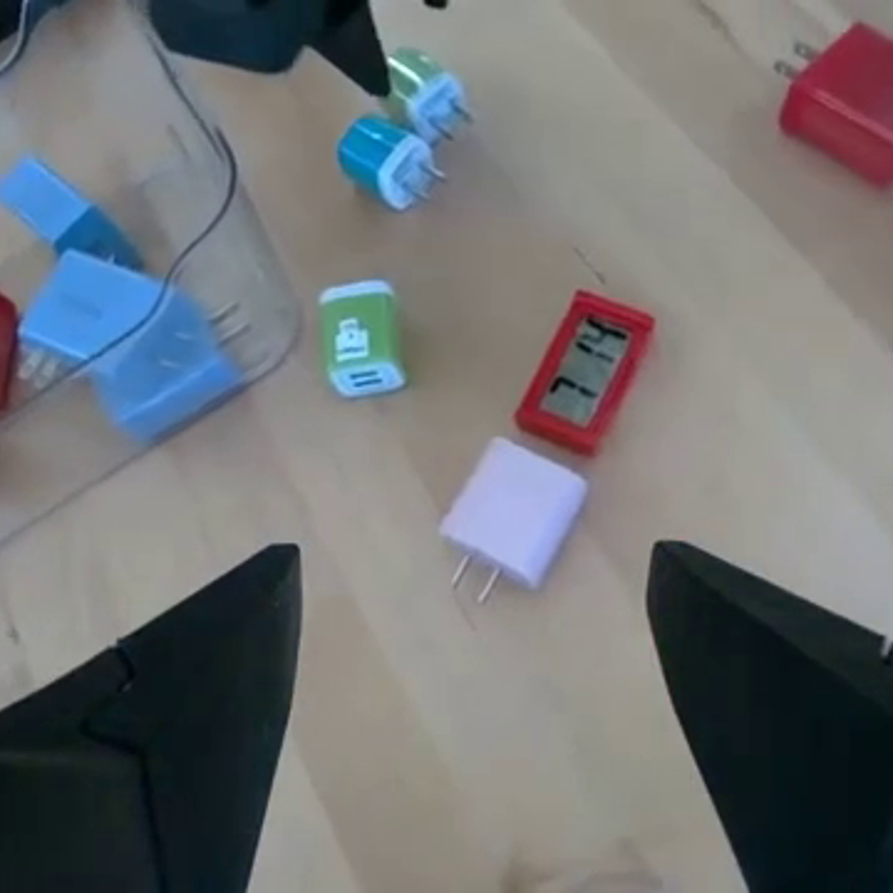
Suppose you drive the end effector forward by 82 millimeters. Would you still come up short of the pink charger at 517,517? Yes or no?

Yes

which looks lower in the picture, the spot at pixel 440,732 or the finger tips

In the picture, the spot at pixel 440,732 appears lower than the finger tips.

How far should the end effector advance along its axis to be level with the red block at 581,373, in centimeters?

Around 22.3 centimeters forward.

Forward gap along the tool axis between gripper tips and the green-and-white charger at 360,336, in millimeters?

Roughly 232 millimeters ahead of the tips.

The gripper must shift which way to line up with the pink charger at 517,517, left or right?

It's right for the pink charger at 517,517.

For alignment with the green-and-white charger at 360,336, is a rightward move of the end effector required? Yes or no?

No

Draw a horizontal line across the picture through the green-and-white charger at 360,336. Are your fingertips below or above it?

The fingertips appear below the green-and-white charger at 360,336 in the picture.

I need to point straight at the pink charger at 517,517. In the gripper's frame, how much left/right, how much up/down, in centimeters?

Aligning the claw with the pink charger at 517,517 in the tool frame takes 2.9 centimeters to the right and 7.6 centimeters down.

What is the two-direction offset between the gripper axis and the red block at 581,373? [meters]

The alignment correction needed for the red block at 581,373 in gripper coordinates is 0.060 meters to the right and 0.034 meters down.

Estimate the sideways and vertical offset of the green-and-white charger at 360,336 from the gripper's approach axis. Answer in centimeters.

It's 3.1 centimeters to the left and 2.0 centimeters down in the gripper's frame.

